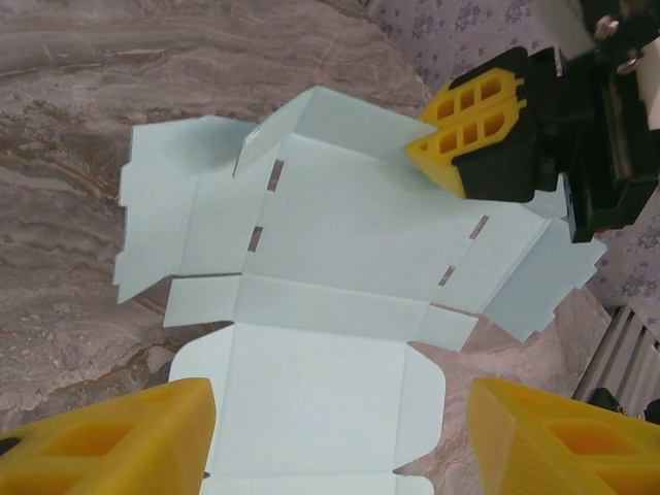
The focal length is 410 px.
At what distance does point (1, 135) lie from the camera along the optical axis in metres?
0.320

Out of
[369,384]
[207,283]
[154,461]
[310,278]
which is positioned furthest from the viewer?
[369,384]

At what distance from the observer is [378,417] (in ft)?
1.065

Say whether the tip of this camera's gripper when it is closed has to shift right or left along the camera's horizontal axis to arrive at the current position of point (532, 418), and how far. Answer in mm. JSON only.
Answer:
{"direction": "right", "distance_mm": 33}

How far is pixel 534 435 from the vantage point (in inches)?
2.53

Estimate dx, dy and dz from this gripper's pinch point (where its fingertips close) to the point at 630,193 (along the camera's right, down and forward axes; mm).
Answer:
(113, -56, 62)

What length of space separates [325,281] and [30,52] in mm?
351

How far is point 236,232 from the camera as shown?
0.759ft

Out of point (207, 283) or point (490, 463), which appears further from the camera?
point (207, 283)

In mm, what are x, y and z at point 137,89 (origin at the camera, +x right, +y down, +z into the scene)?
(-199, -160, 404)

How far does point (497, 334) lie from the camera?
484 millimetres

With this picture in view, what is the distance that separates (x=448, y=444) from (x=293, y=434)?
0.552 ft

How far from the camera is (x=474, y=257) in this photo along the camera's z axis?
28.7 centimetres

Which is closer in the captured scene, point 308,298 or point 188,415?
point 188,415

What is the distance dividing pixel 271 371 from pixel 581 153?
234mm

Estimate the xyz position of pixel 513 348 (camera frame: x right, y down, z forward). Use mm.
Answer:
(214, 120, 485)

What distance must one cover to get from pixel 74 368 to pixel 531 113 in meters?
0.310

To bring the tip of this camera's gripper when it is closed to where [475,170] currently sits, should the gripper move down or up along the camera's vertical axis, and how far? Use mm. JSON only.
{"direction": "up", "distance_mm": 72}

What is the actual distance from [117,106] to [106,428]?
15.42 inches

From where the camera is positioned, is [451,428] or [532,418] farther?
[451,428]

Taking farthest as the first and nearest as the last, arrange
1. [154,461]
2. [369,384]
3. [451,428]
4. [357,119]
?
1. [451,428]
2. [369,384]
3. [357,119]
4. [154,461]

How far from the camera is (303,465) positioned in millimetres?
295

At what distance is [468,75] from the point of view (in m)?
0.199

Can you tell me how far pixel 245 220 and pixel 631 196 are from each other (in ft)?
0.595

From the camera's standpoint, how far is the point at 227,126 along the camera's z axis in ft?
0.628

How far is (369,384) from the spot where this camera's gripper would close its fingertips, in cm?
24.4

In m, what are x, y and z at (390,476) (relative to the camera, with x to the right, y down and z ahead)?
(0.044, 0.183, 0.321)
